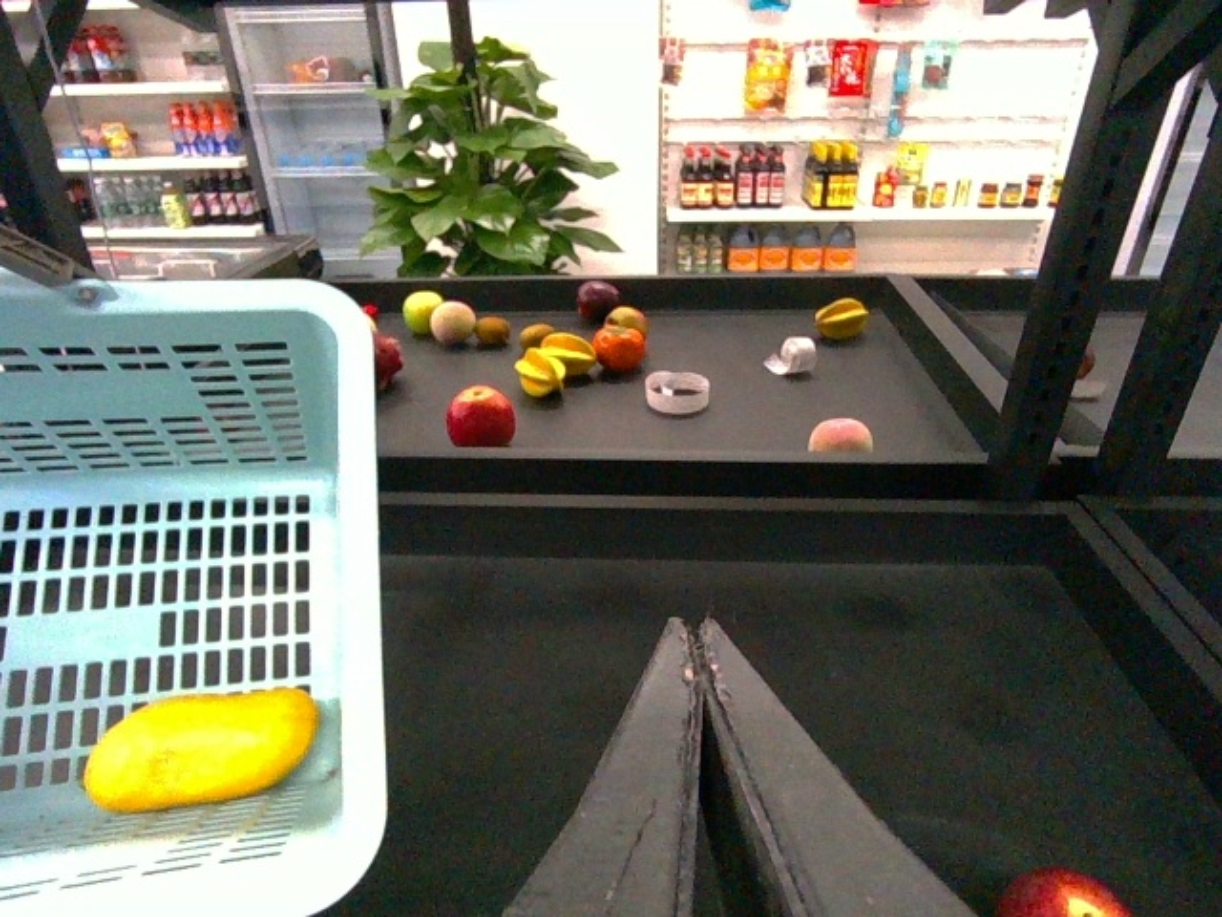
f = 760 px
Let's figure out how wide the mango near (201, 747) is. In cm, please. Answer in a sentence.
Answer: The span of the mango near (201, 747) from edge to edge is 6.2 centimetres.
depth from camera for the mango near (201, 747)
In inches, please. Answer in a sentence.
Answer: The camera sees the mango near (201, 747) at a depth of 16.5 inches.
